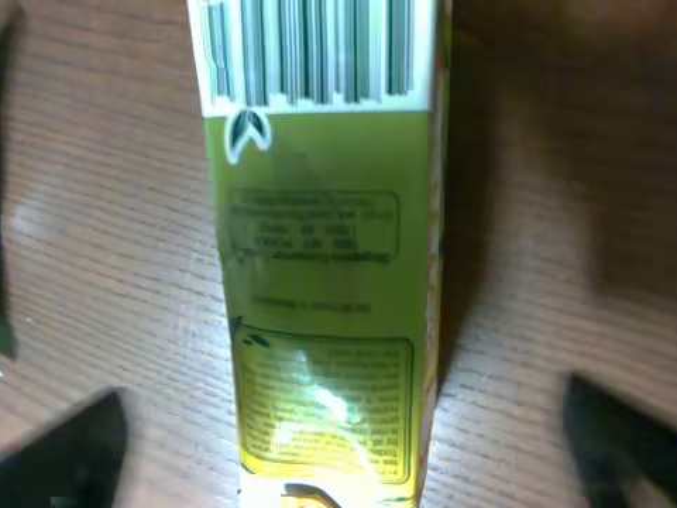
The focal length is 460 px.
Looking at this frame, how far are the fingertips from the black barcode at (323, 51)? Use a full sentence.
From the fingertips, the distance to the black barcode at (323, 51) comes to 70 mm.
